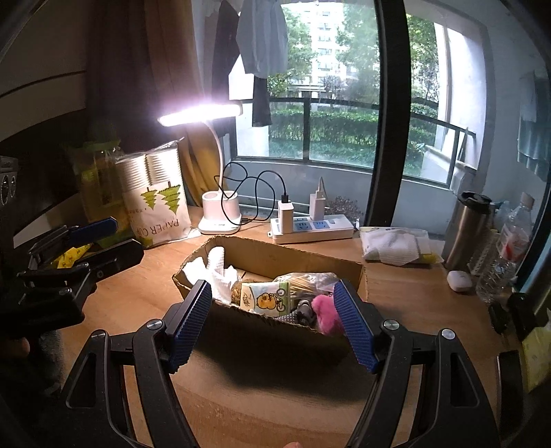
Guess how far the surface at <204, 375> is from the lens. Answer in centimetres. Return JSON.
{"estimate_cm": 20.9}
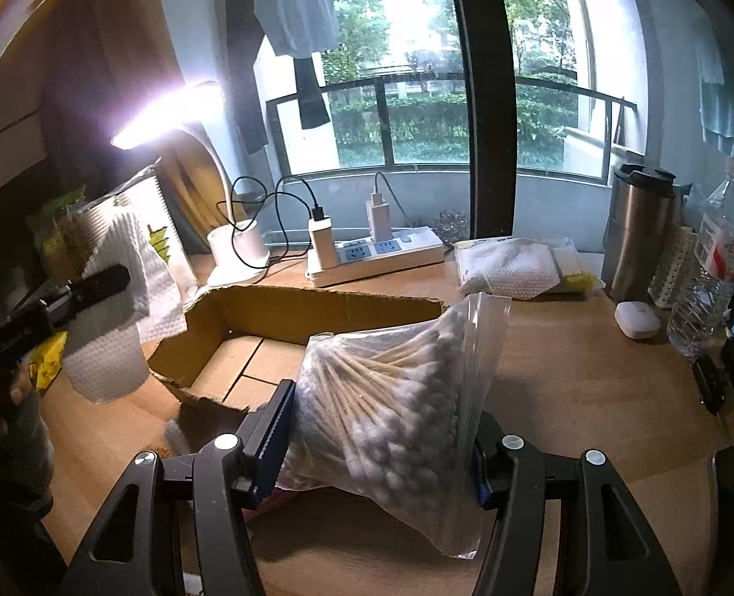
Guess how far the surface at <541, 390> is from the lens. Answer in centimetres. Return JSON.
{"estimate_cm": 21.8}
